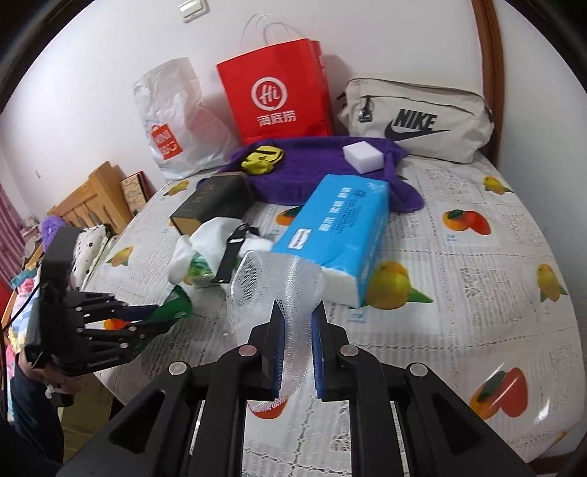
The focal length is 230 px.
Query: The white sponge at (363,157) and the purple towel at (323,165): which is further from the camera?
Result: the purple towel
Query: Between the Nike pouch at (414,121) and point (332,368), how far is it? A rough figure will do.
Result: 48 centimeters
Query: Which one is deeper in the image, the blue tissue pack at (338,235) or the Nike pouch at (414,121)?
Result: the Nike pouch
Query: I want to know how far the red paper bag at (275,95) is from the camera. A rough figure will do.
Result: 42 centimeters
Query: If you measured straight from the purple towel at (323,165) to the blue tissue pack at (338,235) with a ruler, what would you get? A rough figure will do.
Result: 27 centimeters
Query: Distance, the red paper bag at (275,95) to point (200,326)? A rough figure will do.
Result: 48 centimeters
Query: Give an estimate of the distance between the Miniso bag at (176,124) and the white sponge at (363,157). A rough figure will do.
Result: 43 centimeters
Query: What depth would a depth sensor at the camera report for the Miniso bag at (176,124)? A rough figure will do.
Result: 42 centimeters
